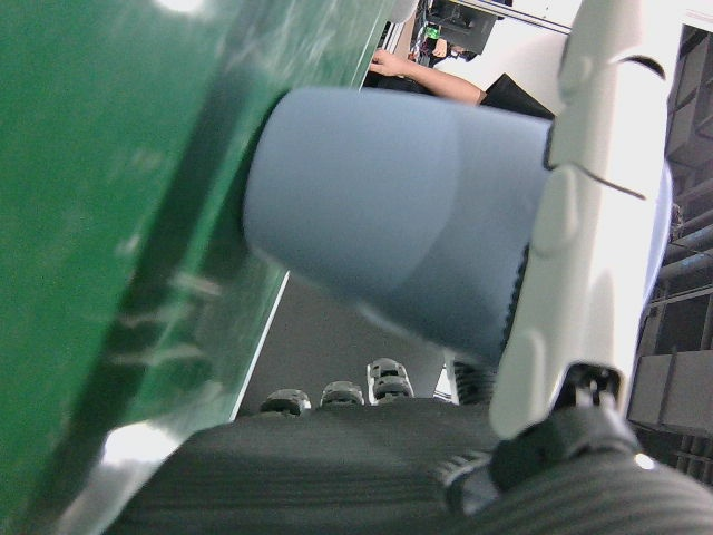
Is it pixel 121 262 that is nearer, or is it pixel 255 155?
pixel 121 262

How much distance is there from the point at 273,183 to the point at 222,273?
0.030m

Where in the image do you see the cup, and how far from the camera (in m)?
(412, 234), 0.106 m

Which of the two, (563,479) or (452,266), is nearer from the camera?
(563,479)

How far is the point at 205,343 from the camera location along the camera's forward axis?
0.461 ft

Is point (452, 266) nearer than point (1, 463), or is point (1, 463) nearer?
point (1, 463)

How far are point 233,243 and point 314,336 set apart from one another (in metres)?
0.447

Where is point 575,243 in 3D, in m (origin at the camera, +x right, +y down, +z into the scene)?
(0.030, -0.004, 0.072)

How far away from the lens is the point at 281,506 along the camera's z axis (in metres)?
0.072

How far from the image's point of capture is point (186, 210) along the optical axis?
0.294 feet

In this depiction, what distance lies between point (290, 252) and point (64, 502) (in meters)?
0.064

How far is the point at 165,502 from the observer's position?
2.95 inches

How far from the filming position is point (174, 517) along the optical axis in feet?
0.237

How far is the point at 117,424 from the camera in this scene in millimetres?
96

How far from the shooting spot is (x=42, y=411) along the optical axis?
67 mm

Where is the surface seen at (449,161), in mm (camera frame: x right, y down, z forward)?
(19, -23, 106)

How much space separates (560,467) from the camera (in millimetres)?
64
